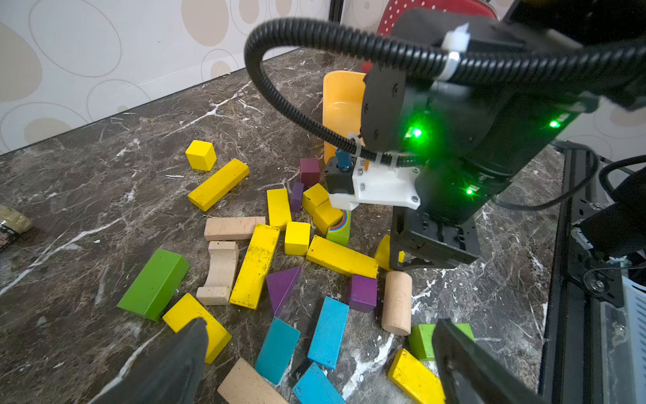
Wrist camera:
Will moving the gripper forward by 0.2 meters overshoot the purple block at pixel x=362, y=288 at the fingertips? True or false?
True

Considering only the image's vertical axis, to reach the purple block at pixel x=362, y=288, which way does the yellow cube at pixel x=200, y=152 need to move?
Down

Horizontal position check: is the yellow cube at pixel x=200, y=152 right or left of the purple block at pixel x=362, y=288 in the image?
Left

